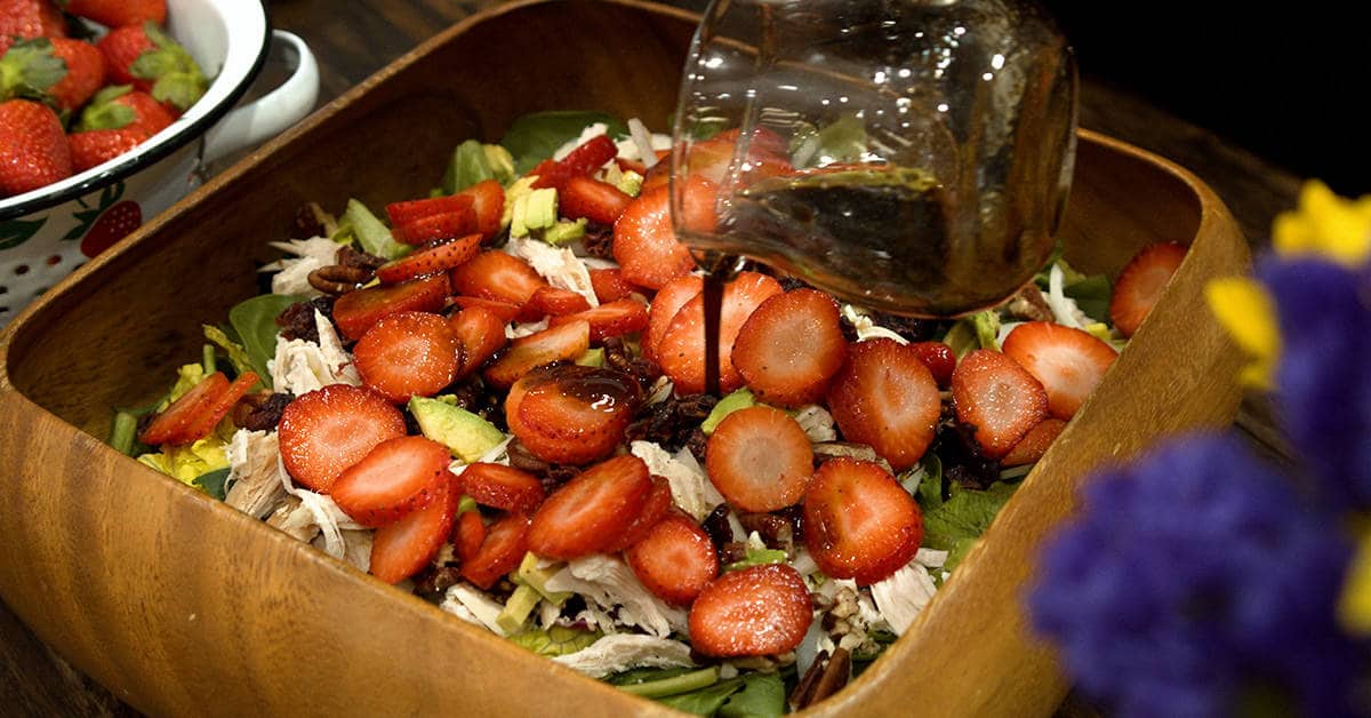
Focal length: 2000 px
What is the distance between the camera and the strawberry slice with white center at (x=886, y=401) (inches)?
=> 22.9
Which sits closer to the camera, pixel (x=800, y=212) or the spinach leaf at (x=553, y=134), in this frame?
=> pixel (x=800, y=212)
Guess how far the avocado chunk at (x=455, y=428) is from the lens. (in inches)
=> 23.4
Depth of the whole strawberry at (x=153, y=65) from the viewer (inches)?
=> 27.8
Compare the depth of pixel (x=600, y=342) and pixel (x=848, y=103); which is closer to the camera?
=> pixel (x=848, y=103)
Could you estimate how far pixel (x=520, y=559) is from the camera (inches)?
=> 21.7
